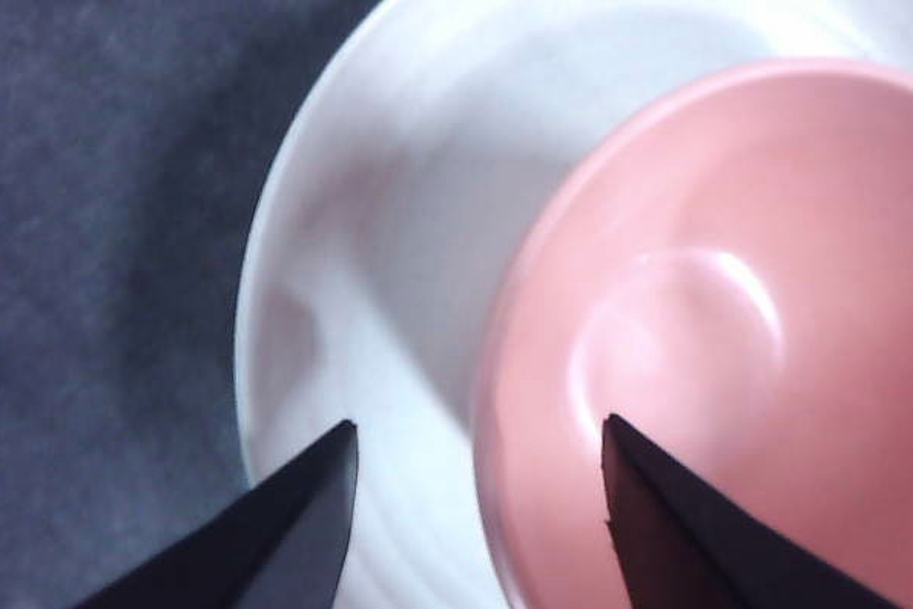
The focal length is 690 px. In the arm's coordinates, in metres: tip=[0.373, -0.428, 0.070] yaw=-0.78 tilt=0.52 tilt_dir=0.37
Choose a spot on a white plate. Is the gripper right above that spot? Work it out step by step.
White plate: pixel (568, 13)
Going straight down, the gripper lands at: (488, 438)
Offset right in the picture ≈ 0.025 m
Offset up in the picture ≈ 0.092 m
Picture right, in the arm's axes = (cos(yaw), sin(yaw)) = (cos(-0.78), sin(-0.78)) = (0.711, -0.703)
Picture up, in the arm's axes = (-sin(yaw), cos(yaw)) = (0.703, 0.711)
Move = offset right × picture right + offset up × picture up = 0.025 × (0.711, -0.703) + 0.092 × (0.703, 0.711) = (0.082, 0.048) m
Target = tip + move = (0.373, -0.428) + (0.082, 0.048) = (0.455, -0.380) m
Distance to move = √(0.082² + 0.048²) = 0.095 m
Lined up (within 0.02 m)? 0.095 ≥ 0.02, so no
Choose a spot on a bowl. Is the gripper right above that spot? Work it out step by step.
Bowl: pixel (738, 284)
Going straight down, the gripper lands at: (488, 438)
Offset right in the picture ≈ 0.069 m
Offset up in the picture ≈ 0.031 m
Picture right, in the arm's axes = (cos(yaw), sin(yaw)) = (cos(-0.78), sin(-0.78)) = (0.711, -0.703)
Picture up, in the arm's axes = (-sin(yaw), cos(yaw)) = (0.703, 0.711)
Move = offset right × picture right + offset up × picture up = 0.069 × (0.711, -0.703) + 0.031 × (0.703, 0.711) = (0.071, -0.026) m
Target = tip + move = (0.373, -0.428) + (0.071, -0.026) = (0.444, -0.454) m
Distance to move = √(0.071² + (-0.026)²) = 0.076 m
Lined up (within 0.02 m)? 0.076 ≥ 0.02, so no
